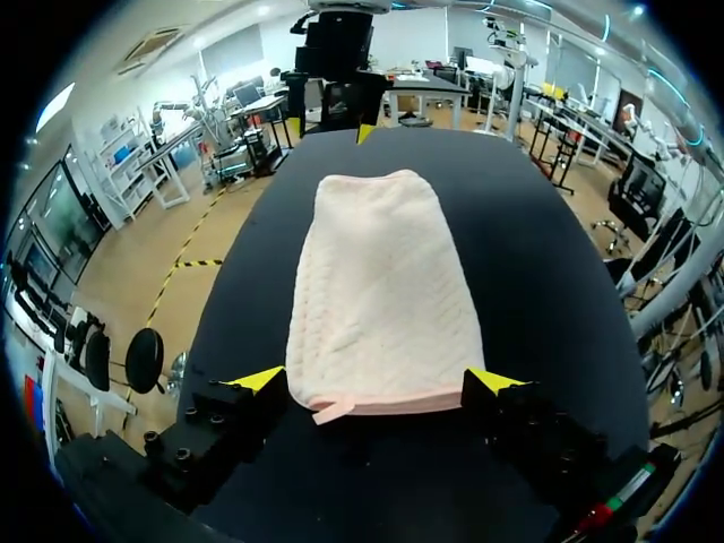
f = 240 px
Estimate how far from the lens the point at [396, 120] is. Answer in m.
Approx. 1.578 meters.
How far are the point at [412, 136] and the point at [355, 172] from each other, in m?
Approx. 0.262 meters.
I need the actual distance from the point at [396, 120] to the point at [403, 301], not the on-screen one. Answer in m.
Approx. 1.848 meters.
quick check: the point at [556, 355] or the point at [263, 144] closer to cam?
The point at [556, 355].
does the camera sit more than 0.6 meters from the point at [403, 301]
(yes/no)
No.
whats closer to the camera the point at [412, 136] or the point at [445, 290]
The point at [445, 290].
